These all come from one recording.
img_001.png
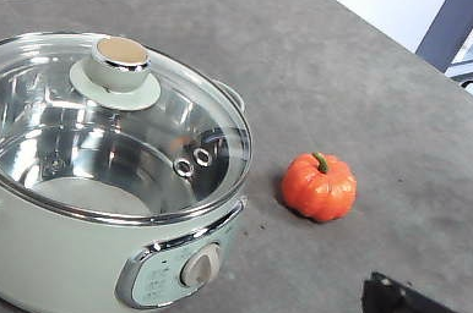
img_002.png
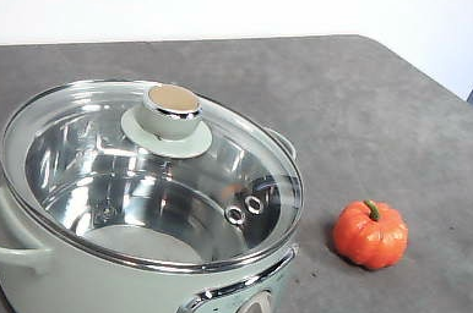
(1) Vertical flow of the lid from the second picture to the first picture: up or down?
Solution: up
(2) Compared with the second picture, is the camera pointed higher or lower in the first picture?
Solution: lower
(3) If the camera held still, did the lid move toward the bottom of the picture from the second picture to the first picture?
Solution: no
